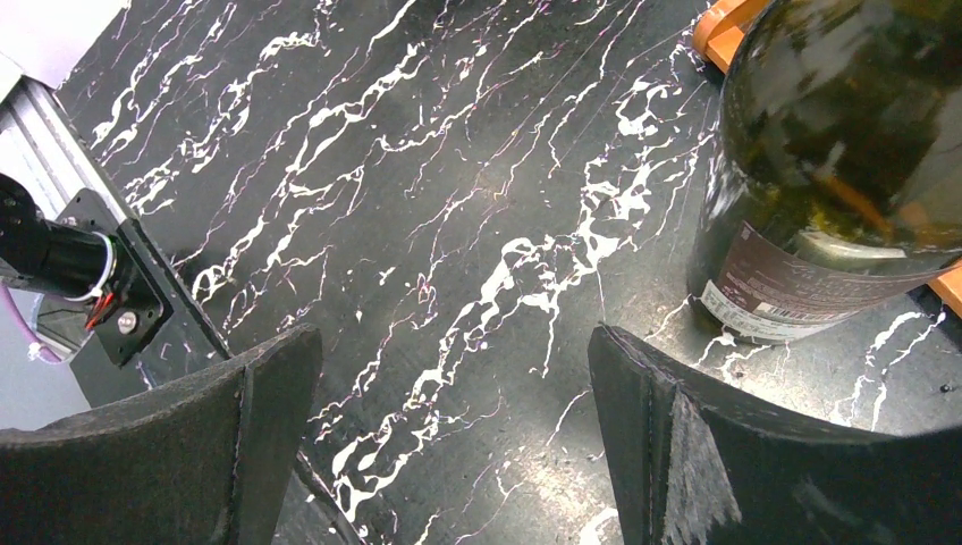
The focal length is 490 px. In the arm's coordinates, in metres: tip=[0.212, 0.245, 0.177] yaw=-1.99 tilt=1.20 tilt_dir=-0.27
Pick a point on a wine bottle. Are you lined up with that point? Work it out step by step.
Wine bottle: pixel (829, 224)
Going straight down, the gripper lands at: (562, 381)
Error right in the image ≈ 0.099 m
Error up in the image ≈ 0.017 m
Image right, in the arm's axes = (cos(yaw), sin(yaw)) = (cos(-1.99), sin(-1.99)) = (-0.407, -0.913)
Image up, in the arm's axes = (-sin(yaw), cos(yaw)) = (0.913, -0.407)
Move = error right × image right + error up × image up = 0.099 × (-0.407, -0.913) + 0.017 × (0.913, -0.407) = (-0.025, -0.097) m
New position = tip + move = (0.212, 0.245) + (-0.025, -0.097) = (0.187, 0.148) m
Distance to move = √((-0.025)² + (-0.097)²) = 0.100 m
Lined up (within 0.02 m)? 0.100 ≥ 0.02, so no
